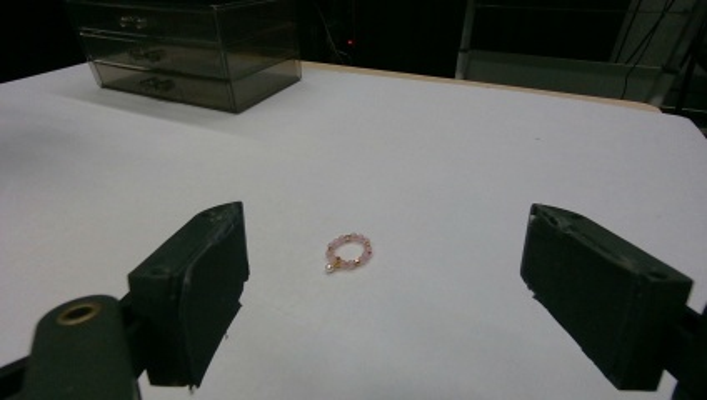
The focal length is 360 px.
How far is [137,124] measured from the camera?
0.375m

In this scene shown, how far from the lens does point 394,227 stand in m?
0.233

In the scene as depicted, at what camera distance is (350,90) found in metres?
0.444

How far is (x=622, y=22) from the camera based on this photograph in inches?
50.16

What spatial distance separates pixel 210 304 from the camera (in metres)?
0.074

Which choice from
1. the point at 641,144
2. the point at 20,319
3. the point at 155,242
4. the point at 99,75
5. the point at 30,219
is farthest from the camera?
the point at 99,75

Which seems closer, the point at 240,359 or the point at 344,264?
the point at 240,359

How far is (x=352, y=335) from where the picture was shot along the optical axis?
0.170m

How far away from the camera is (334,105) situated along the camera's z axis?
40.4 cm

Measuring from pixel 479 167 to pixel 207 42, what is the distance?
0.931ft

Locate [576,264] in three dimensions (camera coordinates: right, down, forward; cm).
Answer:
(4.7, 1.4, 7.7)

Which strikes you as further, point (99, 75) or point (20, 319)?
point (99, 75)

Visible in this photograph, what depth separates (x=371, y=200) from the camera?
0.257m

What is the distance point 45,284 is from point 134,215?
6.4cm

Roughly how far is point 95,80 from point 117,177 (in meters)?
0.312

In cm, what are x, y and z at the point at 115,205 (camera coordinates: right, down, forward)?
(-17.0, 0.5, 25.8)

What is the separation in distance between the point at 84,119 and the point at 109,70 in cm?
9.1
